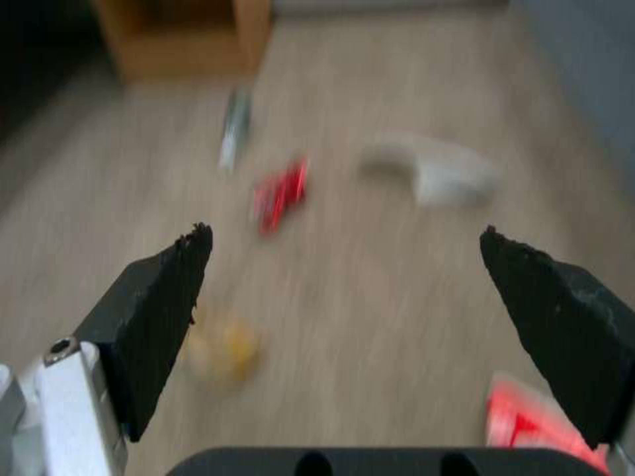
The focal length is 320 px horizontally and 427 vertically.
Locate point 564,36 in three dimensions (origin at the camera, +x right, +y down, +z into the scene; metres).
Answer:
(0.544, -0.336, 0.712)

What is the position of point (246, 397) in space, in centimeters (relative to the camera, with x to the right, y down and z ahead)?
(-9.2, 15.2, 40.9)

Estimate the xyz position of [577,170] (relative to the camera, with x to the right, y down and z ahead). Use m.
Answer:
(0.462, -0.091, 0.574)

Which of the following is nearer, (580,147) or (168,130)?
(580,147)

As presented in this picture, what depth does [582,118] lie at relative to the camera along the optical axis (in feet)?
2.13

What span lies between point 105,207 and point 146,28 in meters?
0.56

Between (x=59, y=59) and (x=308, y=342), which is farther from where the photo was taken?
(x=59, y=59)

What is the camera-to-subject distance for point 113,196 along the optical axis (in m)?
0.69

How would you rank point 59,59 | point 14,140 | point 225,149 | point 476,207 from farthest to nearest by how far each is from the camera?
point 59,59, point 14,140, point 225,149, point 476,207

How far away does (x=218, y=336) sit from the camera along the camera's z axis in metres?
0.42

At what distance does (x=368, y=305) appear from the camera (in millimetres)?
467

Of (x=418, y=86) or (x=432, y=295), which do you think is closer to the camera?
(x=432, y=295)

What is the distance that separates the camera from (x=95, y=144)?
31.98 inches

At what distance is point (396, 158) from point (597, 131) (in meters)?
0.38

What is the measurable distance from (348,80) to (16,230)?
793 mm

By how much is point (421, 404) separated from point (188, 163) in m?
0.60

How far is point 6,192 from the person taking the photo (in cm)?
73.6

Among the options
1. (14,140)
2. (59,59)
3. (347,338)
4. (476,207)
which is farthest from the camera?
(59,59)

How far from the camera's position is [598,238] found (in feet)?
1.60

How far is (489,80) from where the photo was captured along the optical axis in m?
0.78

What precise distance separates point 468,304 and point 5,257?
0.83 meters

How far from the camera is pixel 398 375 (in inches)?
15.84

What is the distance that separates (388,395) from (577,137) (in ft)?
1.83
